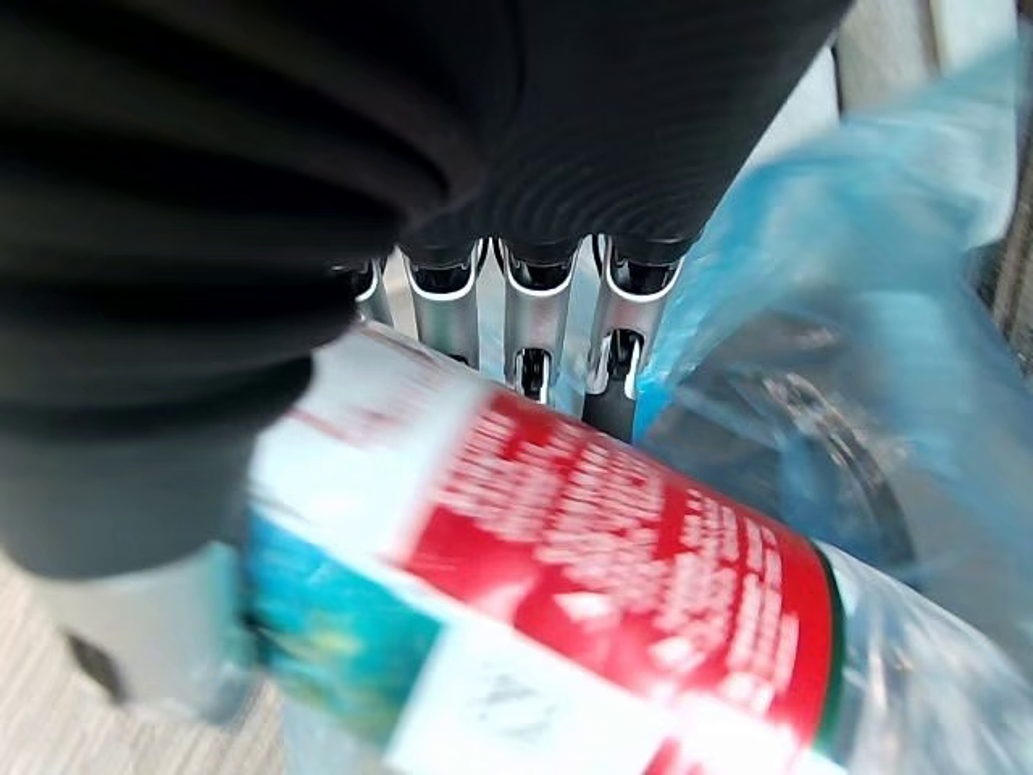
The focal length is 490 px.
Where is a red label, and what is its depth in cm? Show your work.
Position in the image: (662, 585)
Edge pixels: (431, 505), (821, 703)
Size in the image = √((821 - 431)² + (703 - 505)²) = 437 px
Physical size ≈ 6.5 cm
Depth = focal length · physical size / size in the image = 490 · 6.5 / 437 = 7.3 cm
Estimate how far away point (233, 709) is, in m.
0.085
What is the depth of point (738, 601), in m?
0.076
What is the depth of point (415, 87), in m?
0.045
